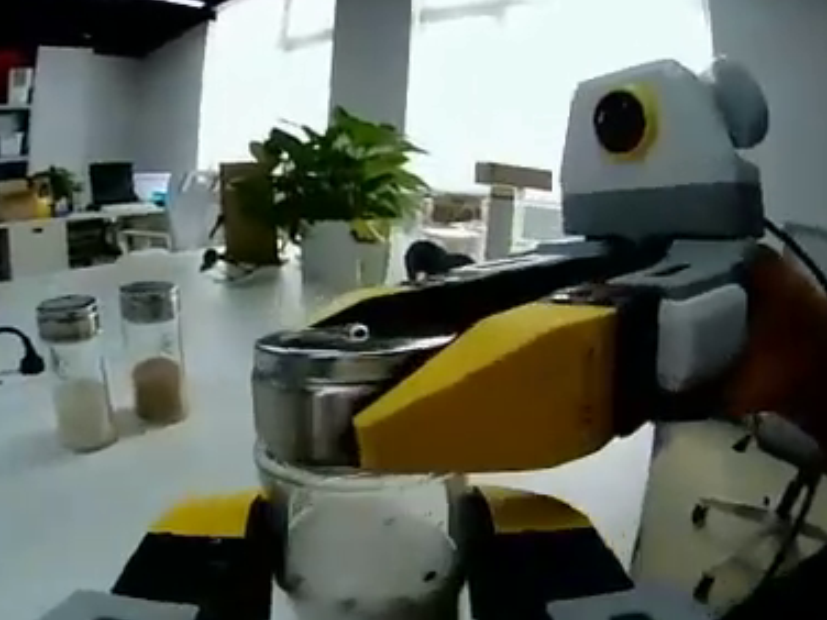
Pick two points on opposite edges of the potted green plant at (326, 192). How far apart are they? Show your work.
True size ≈ 29.7 cm
Edges: (301, 244), (363, 118)
Apparent size = √((363 − 301)² + (244 − 118)²) = 140 px
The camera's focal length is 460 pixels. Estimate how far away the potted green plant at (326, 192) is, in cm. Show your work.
Distance from the camera = focal length × true size ÷ apparent size = 460 × 29.7 ÷ 140 = 97.6 cm
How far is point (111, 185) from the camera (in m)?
2.906
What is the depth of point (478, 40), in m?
2.358
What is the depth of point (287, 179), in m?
0.967
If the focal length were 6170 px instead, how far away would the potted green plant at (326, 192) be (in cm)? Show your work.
Distance from the camera = focal length × true size ÷ apparent size = 6170 × 29.7 ÷ 140 = 1308.9 cm
